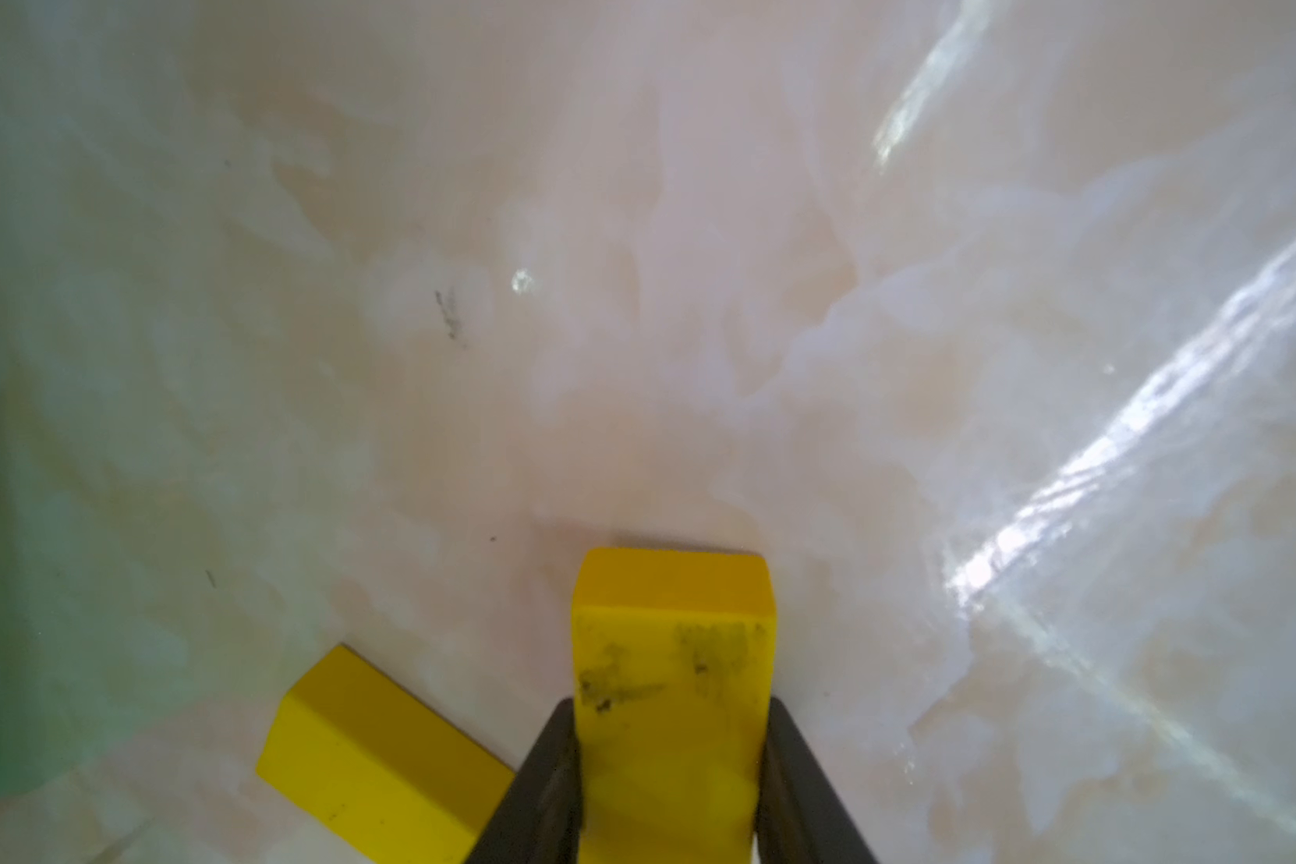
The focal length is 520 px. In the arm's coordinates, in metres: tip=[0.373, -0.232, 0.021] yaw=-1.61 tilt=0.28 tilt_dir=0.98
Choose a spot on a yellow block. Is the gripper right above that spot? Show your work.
Yellow block: at (674, 616)
Spot straight below the gripper: (673, 722)
Gap right in the image ≈ 0.003 m
Gap up in the image ≈ 0.030 m
Image right, in the arm's axes = (cos(yaw), sin(yaw)) = (cos(-1.61), sin(-1.61)) = (-0.039, -0.999)
Image up, in the arm's axes = (-sin(yaw), cos(yaw)) = (0.999, -0.039)
Move = gap right × image right + gap up × image up = 0.003 × (-0.039, -0.999) + 0.030 × (0.999, -0.039) = (0.030, -0.004) m
Goal = tip + move = (0.373, -0.232) + (0.030, -0.004) = (0.403, -0.236) m
Length of the move = √(0.030² + (-0.004)²) = 0.030 m
Lined up (within 0.02 m)? 0.030 ≥ 0.02, so no
